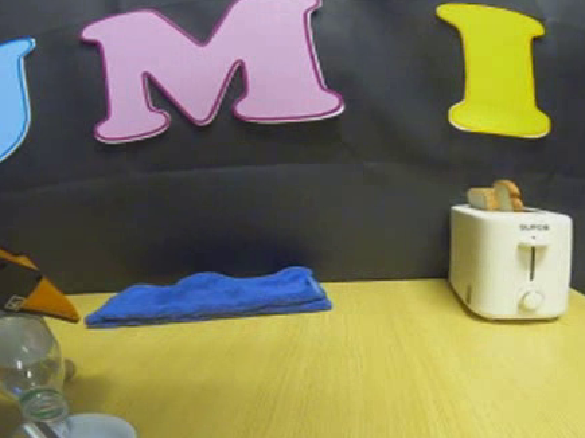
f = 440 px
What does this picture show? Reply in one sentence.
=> A light wooden table holds a folded blue towel, a white toaster with bread in it and a clear bottle lying at the lower left, with colourful letters on a black wall behind.
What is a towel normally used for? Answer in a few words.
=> Drying or wiping things
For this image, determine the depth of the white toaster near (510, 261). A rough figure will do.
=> Around 0.47 metres.
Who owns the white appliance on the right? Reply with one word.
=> Unknown
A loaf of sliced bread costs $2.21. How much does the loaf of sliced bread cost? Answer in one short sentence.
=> The loaf costs $2.21.
